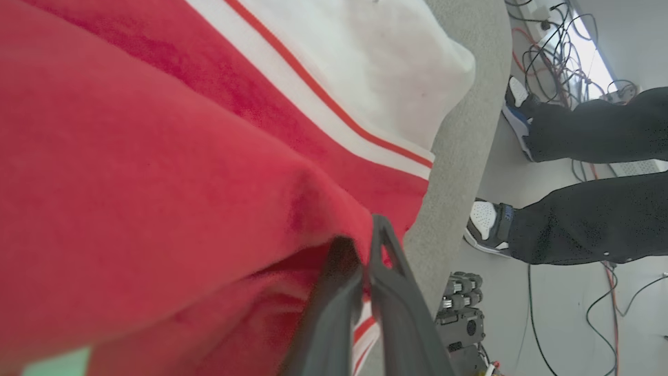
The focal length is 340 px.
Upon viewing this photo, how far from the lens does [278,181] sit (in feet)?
0.29

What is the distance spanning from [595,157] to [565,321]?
48.7cm

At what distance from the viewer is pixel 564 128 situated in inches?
28.91

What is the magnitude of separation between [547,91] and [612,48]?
1.472 ft

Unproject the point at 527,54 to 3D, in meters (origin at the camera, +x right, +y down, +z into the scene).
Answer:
(0.589, -0.406, 0.945)

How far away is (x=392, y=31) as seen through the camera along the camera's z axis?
0.13 metres

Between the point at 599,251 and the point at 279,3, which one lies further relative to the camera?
the point at 599,251

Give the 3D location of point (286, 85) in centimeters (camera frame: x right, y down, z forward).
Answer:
(-1.7, -3.7, 12.1)

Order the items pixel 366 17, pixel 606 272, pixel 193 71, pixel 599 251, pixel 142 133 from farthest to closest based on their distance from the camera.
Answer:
pixel 606 272, pixel 599 251, pixel 366 17, pixel 193 71, pixel 142 133

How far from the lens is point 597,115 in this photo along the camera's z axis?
2.201ft

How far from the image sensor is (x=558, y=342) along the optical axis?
0.86m

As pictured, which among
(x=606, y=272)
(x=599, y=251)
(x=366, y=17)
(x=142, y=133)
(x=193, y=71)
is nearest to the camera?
(x=142, y=133)

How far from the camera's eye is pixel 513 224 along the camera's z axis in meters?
0.69

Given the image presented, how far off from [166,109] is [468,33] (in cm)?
24.2

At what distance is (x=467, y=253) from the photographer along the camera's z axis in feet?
2.35

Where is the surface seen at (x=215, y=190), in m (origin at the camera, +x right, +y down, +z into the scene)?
(-0.028, 0.000, 0.083)

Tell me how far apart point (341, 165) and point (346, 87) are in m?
0.03

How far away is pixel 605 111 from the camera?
65.8 cm

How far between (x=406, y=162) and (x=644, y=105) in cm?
73.4

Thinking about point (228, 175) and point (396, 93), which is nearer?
point (228, 175)

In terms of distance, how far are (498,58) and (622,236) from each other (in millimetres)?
507

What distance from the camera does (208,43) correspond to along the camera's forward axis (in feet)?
0.35

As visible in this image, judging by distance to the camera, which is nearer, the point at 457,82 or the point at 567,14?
the point at 457,82
